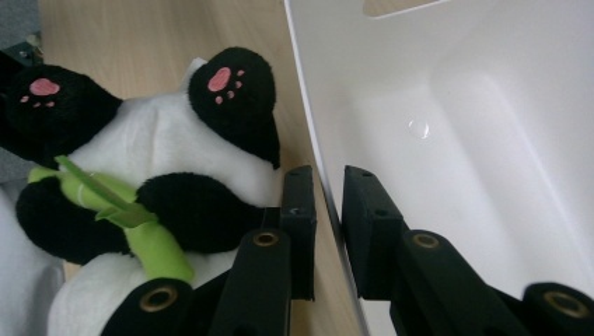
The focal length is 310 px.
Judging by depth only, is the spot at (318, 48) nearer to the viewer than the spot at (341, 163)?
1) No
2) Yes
2)
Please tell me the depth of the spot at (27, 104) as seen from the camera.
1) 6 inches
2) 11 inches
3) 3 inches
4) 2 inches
1)
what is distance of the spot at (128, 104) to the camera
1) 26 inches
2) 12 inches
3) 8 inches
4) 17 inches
3)
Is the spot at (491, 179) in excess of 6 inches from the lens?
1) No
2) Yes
2)
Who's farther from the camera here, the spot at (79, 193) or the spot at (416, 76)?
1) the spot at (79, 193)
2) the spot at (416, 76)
2)
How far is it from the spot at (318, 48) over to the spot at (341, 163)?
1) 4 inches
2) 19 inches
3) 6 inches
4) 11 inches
1)
